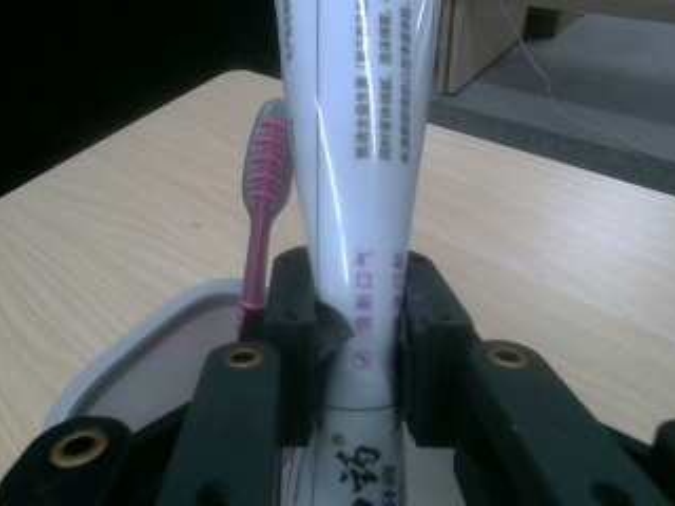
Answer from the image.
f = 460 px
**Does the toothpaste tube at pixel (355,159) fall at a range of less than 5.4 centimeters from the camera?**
No.

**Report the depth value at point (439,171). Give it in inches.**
14.3 inches.

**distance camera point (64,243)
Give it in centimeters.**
33.9 centimeters.

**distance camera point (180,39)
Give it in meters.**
0.608 meters.

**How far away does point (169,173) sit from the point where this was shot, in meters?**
0.392 meters.

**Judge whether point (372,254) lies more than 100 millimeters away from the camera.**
No.

